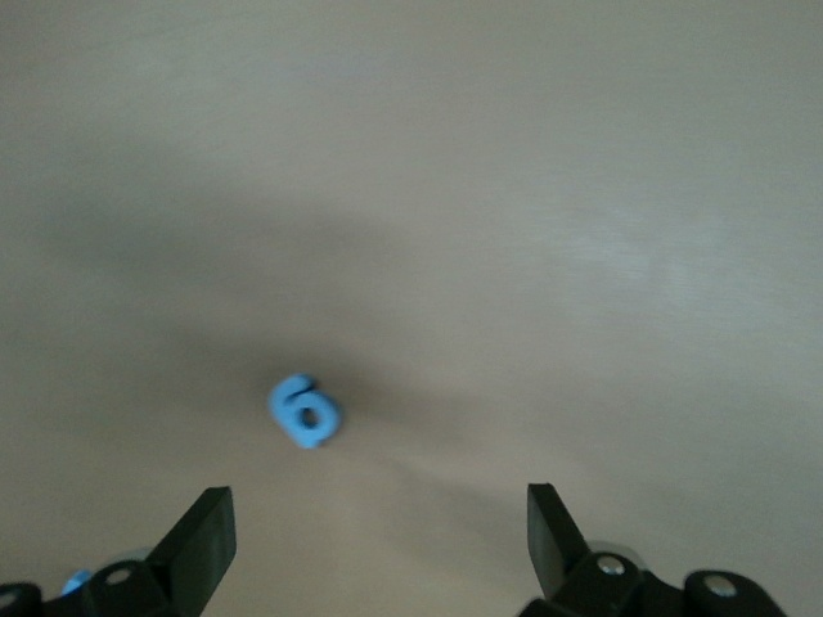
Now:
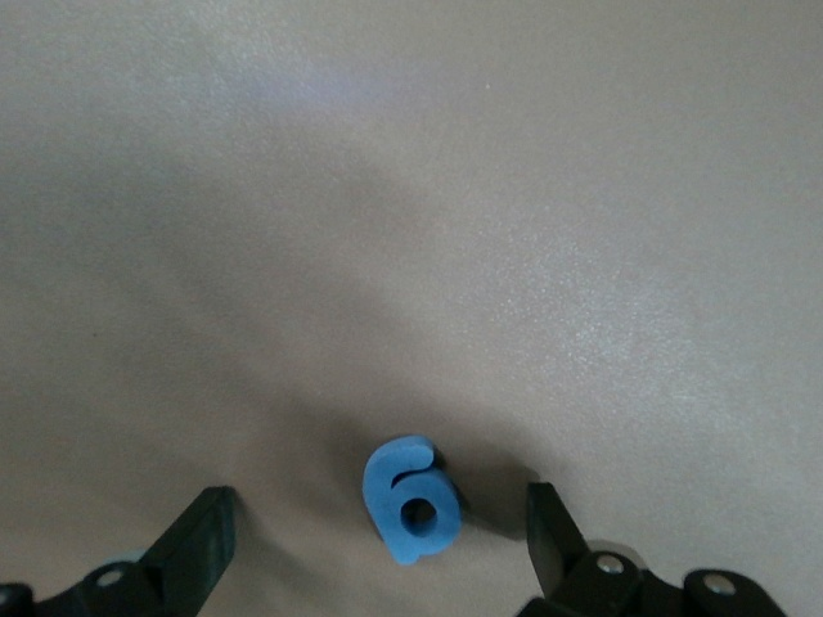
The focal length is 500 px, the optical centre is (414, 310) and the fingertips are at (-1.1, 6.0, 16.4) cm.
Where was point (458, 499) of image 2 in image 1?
[333, 404]
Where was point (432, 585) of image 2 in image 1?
[330, 459]
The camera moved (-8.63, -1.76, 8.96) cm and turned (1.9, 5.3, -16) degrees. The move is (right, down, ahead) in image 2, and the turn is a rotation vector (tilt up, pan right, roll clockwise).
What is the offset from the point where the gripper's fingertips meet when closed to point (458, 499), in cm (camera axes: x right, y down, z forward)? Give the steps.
In image 1: (333, 404)
Lens distortion: small
Corrected for the turn = (333, 404) rotated by (-1.9, -5.3, 16) degrees = (259, 390)
Disparity in x = 259 - 458 = -199 px
Pixels from centre = 259 - 414 = -155 px
Depth = (focal length * move right - pixels from centre * move ahead) / disparity = (500 * (-8.63) - (-155) * 8.96) / (-199) = (-4315 - (-1388.8)) / (-199) = -2926.2 / (-199) = 14.7 cm
Right of the camera = (x - centre x) * depth / focal length = (458 - 414) * 14.7 / 500 = 1.3 cm
Down from the camera = (y - centre y) * depth / focal length = (499 - 310) * 14.7 / 500 = 5.6 cm
Offset = (right, down, depth) - fingertips = (1.3, 5.6, 14.7) - (-1.1, 6.0, 16.4) = (2.4, -0.4, -1.7) cm
Is that point where the fingertips would close? maybe
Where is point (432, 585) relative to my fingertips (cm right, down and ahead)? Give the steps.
In image 1: (330, 459)
Lens distortion: small
Corrected for the turn = (330, 459) rotated by (-1.9, -5.3, 16) degrees = (239, 444)
Disparity in x = 239 - 432 = -193 px
Pixels from centre = 239 - 414 = -175 px
Depth = (focal length * move right - pixels from centre * move ahead) / disparity = (500 * (-8.63) - (-175) * 8.96) / (-193) = (-4315 - (-1568)) / (-193) = -2747 / (-193) = 14.2 cm
Right of the camera = (x - centre x) * depth / focal length = (432 - 414) * 14.2 / 500 = 0.5 cm
Down from the camera = (y - centre y) * depth / focal length = (585 - 310) * 14.2 / 500 = 7.8 cm
Offset = (right, down, depth) - fingertips = (0.5, 7.8, 14.2) - (-1.1, 6.0, 16.4) = (1.6, 1.8, -2.2) cm
Is that point where the fingertips would close? maybe
